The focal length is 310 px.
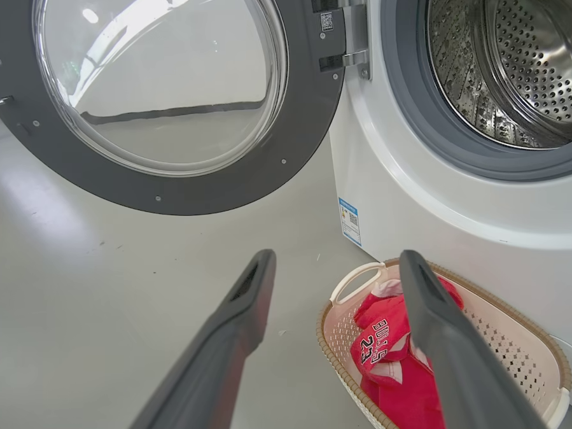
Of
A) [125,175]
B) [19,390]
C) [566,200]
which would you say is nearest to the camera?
[566,200]

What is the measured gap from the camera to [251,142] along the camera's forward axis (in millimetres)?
488

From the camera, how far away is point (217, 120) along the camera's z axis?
461 millimetres

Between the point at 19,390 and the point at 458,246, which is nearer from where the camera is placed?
the point at 458,246

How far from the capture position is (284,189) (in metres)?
1.03

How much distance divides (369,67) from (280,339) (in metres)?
0.50

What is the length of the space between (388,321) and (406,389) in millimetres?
93

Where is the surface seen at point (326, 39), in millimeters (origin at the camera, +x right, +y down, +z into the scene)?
(56, -248, 433)

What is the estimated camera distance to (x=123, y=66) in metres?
0.40

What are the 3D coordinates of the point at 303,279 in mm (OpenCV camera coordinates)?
(39, 147, 712)

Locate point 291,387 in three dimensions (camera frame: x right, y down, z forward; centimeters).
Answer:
(0.9, 28.6, 52.5)

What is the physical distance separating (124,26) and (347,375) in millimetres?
505

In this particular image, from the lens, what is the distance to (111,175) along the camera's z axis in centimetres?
48.8

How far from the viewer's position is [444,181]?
0.43m

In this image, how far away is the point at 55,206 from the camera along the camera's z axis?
1.25 metres

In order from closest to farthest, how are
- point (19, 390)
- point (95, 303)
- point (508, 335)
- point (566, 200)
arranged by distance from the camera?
point (566, 200), point (508, 335), point (19, 390), point (95, 303)

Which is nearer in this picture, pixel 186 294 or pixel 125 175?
pixel 125 175

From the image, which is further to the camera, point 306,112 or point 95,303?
point 95,303

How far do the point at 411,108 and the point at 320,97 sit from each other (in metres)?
0.14

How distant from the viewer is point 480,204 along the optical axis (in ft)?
1.29

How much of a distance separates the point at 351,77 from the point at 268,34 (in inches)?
6.28

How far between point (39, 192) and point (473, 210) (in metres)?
1.58

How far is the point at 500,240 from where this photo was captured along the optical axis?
37.1 centimetres
